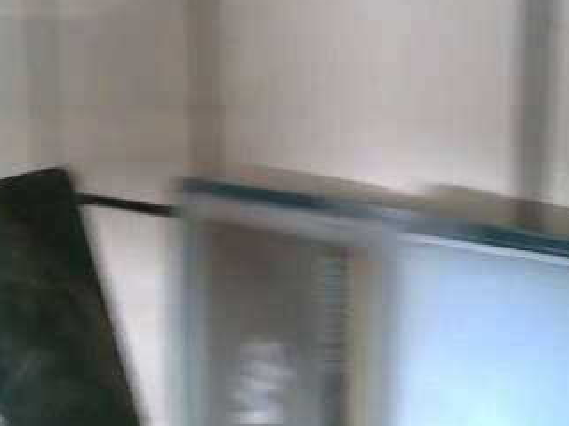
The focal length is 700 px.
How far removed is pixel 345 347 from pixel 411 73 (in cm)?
6.2

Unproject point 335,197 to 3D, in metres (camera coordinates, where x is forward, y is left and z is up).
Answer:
(0.170, -0.012, 0.004)

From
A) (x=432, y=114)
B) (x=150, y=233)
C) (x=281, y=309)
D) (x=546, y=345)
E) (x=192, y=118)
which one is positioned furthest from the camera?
(x=150, y=233)

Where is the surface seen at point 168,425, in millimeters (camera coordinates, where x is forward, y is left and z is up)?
(233, 39, -71)

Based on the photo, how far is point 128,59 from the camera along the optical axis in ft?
0.745

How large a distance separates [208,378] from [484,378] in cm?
8.6

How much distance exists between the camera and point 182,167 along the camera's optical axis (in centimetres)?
21.3

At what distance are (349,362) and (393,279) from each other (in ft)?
0.078

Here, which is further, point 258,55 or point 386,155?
point 258,55

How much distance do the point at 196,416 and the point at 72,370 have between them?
6.9cm

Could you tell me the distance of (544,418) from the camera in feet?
0.415

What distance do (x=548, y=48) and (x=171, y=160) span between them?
0.121m

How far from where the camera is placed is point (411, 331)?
14.6cm

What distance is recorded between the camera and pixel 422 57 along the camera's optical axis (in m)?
0.149

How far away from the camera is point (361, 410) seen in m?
0.157

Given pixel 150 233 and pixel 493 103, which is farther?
pixel 150 233

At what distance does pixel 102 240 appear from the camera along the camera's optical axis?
251 mm

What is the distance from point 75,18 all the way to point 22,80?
0.164 feet

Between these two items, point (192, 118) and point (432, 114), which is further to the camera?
point (192, 118)

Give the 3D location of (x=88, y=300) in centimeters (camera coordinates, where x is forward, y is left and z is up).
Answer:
(14.0, 3.9, -1.8)

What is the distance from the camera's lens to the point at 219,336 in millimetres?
189

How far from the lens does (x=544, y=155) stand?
0.431ft

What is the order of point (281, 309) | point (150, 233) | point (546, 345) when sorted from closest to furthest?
point (546, 345)
point (281, 309)
point (150, 233)
